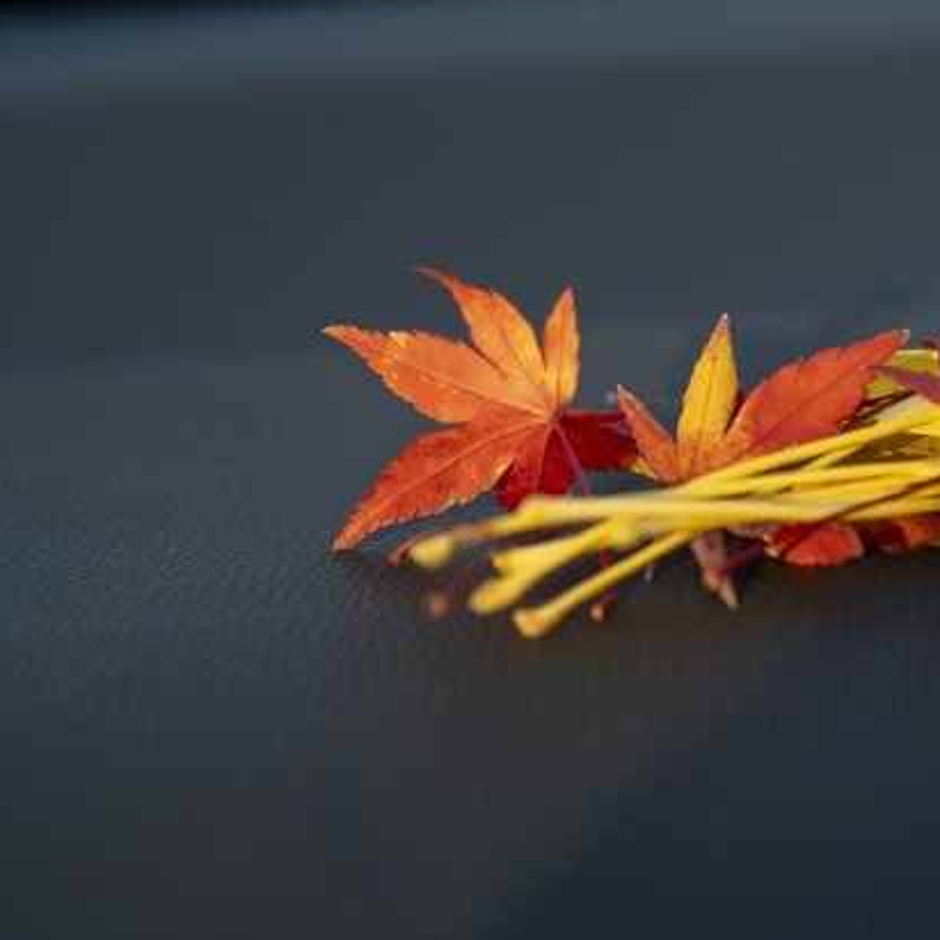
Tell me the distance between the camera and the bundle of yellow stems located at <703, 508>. approximately 29.4 cm
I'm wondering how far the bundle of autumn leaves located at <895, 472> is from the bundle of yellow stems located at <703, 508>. approximately 2.8 cm
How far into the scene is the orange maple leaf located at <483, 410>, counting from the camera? approximately 33.0 cm
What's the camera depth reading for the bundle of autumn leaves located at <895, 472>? approximately 31.0 cm
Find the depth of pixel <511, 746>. approximately 28.3 cm
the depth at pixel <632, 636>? approximately 30.3 cm
